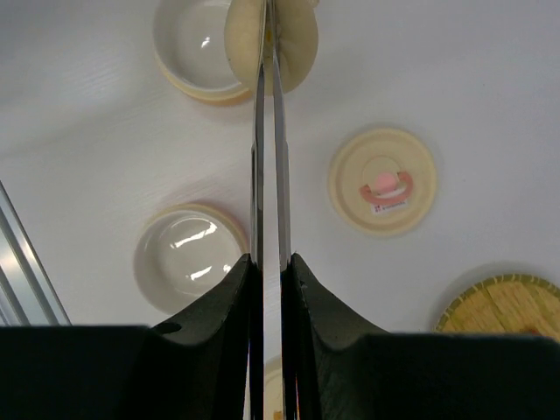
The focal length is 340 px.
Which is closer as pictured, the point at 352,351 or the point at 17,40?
the point at 352,351

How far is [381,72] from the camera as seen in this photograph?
1.206 feet

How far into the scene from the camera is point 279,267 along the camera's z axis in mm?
388

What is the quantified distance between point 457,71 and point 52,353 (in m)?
0.435

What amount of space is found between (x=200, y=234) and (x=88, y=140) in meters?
0.158

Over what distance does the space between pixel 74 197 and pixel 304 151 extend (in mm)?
257

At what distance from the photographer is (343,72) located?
0.366 metres

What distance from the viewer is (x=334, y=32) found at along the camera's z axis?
1.186 feet

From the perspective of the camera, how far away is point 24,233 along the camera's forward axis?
1.233 feet

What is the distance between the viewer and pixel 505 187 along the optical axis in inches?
15.21

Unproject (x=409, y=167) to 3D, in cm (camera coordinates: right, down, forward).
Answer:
(13.9, -4.9, 36.7)

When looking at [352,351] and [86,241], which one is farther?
[86,241]

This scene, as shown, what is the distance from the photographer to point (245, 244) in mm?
379

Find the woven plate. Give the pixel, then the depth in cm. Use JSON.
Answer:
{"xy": [503, 306], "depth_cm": 39.0}

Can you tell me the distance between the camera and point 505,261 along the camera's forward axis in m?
0.396

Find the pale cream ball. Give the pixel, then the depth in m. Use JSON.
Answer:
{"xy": [293, 44], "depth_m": 0.186}

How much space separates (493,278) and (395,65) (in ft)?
0.845

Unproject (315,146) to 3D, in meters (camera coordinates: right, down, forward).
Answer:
(0.039, -0.072, 0.374)
